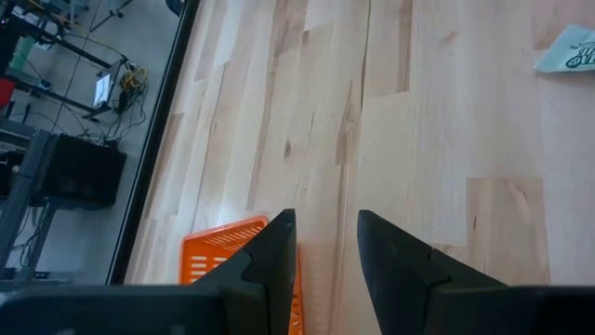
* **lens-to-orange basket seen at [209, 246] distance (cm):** 29.9
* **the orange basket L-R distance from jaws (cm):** 10.1 to the left
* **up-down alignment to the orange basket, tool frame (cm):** 11.7 down
